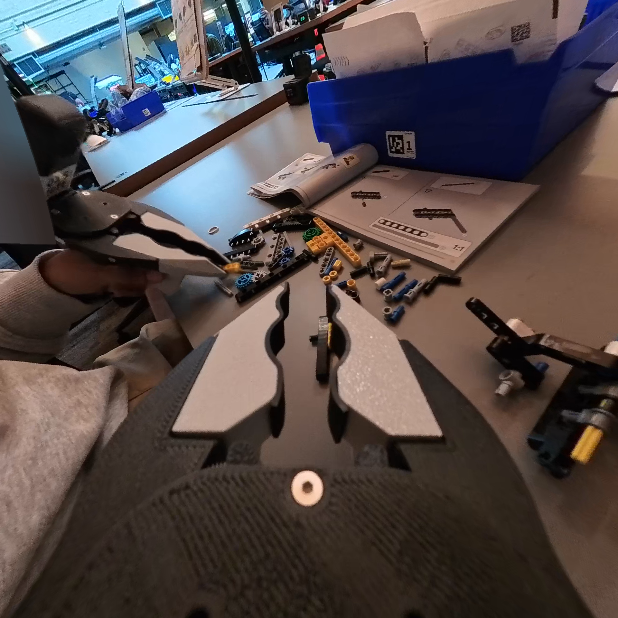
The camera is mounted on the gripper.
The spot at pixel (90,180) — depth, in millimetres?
1125 mm.

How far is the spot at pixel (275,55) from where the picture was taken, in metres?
2.412 m.

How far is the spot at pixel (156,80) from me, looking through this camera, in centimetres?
467.4 cm.

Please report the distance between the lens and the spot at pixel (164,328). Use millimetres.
339 mm.

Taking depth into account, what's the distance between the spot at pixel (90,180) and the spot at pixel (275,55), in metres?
2.304 m.

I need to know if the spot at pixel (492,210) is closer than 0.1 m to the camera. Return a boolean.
False

